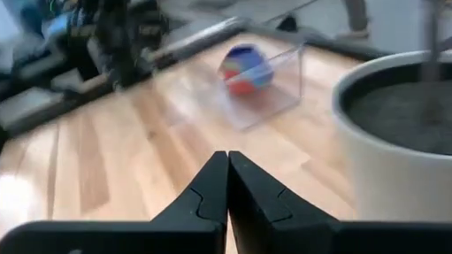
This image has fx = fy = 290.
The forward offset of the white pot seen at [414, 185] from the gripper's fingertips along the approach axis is 5.8 centimeters.
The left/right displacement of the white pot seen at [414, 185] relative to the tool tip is 12.5 centimeters to the right.
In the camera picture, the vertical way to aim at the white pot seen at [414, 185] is down.
